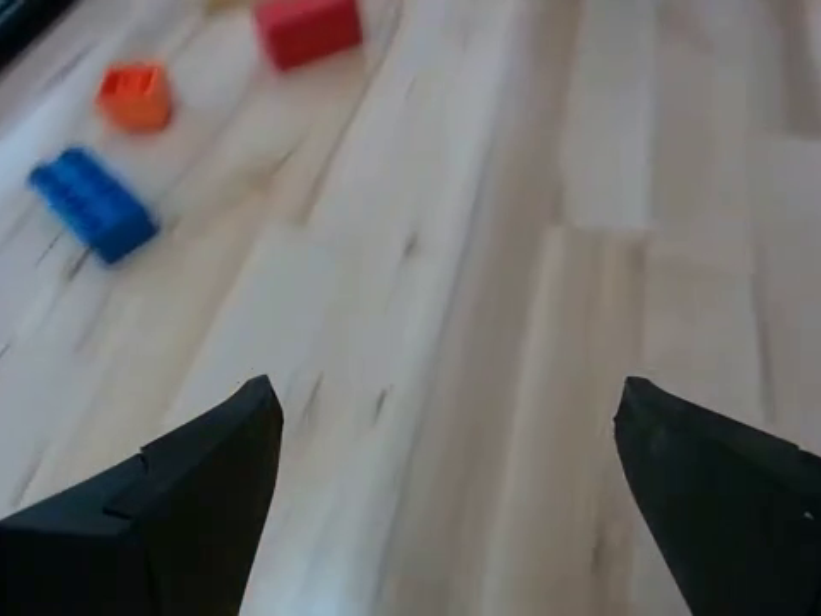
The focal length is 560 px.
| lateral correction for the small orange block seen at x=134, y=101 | left |
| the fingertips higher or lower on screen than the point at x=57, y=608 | higher |
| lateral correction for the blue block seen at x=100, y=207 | left |
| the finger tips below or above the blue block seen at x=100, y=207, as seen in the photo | below |
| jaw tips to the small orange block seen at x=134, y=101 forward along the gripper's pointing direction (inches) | 8.8 |
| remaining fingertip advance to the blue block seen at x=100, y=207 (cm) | 15.9 |
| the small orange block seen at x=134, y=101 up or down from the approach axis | up |
